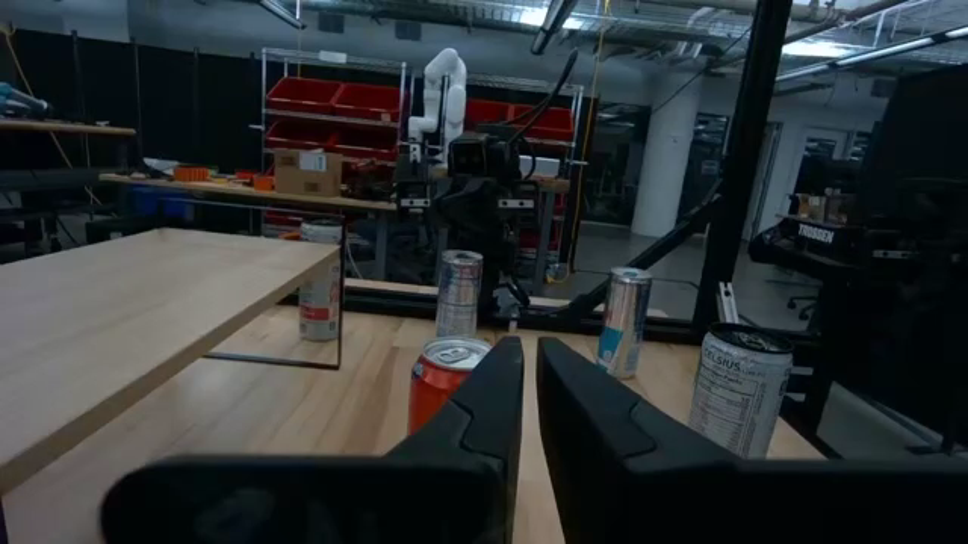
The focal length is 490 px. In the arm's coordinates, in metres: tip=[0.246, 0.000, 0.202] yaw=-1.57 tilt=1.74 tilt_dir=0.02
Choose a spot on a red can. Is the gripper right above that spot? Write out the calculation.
Red can: at (451, 354)
Going straight down, the gripper lands: below the picture
Offset right in the picture: about -0.028 m
Offset up in the picture: about 0.224 m
Picture right, in the arm's axes = (cos(yaw), sin(yaw)) = (cos(-1.57), sin(-1.57)) = (0.001, -1.000)
Picture up, in the arm's axes = (-sin(yaw), cos(yaw)) = (1.000, 0.001)
Move = offset right * picture right + offset up * picture up = -0.028 * (0.001, -1.000) + 0.224 * (1.000, 0.001) = (0.224, 0.028) m
Goal = tip + move = (0.246, 0.000) + (0.224, 0.028) = (0.470, 0.028) m
Distance to move = sqrt(0.224^2 + 0.028^2) = 0.226 m
Lined up (within 0.02 m)? 0.226 >= 0.02, so no
